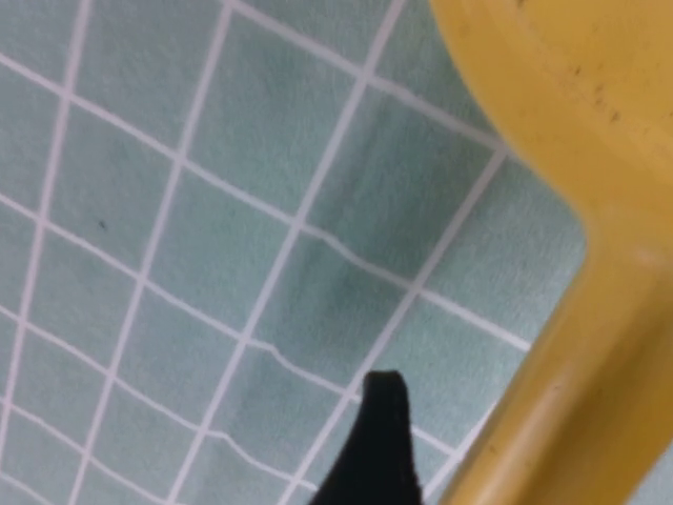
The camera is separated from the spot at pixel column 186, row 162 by 20 centimeters.
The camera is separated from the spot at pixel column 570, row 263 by 18 centimeters.
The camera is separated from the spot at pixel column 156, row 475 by 26 centimeters.
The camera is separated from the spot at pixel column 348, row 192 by 19 centimeters.
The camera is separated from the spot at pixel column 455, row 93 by 17 centimeters.
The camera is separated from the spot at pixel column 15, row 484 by 29 centimeters.
